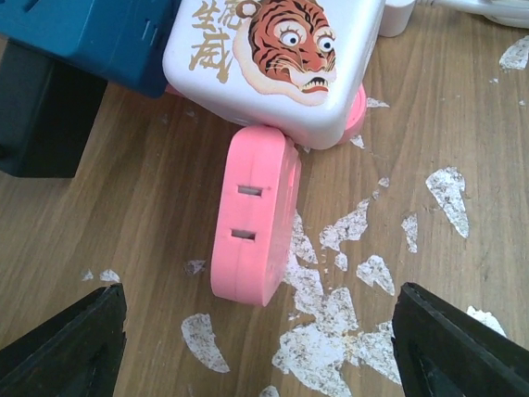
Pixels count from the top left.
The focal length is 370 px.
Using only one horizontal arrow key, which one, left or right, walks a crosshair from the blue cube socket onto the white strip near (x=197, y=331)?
right
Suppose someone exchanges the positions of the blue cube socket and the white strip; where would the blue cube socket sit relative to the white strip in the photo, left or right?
right
